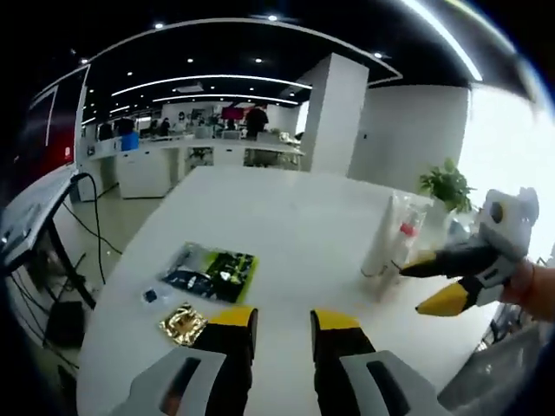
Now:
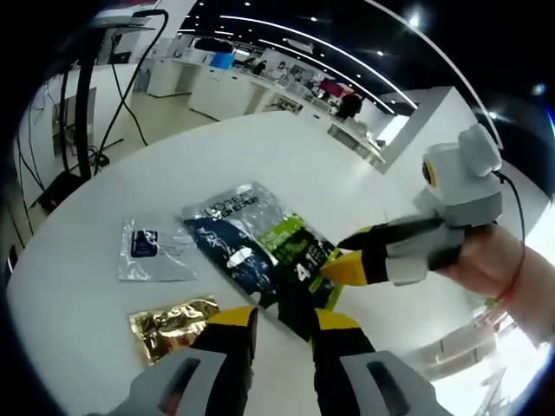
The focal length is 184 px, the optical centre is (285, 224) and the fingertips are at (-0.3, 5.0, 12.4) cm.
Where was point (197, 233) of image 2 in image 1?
[170, 282]
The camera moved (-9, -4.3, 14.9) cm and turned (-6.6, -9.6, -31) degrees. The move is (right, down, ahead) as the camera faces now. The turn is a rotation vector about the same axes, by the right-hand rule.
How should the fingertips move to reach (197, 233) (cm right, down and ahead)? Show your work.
Same point in image 1: (170, 282)
Lens distortion: too large to triangulate
Depth ≈ 14.1 cm
Right of the camera ≈ -7.4 cm
Down from the camera ≈ 0.7 cm
From the fingertips = (right, down, depth) − fingertips = (-7.4, 0.7, 14.1) − (-0.3, 5.0, 12.4) = (-7.1, -4.3, 1.7) cm
Between the fingers? no
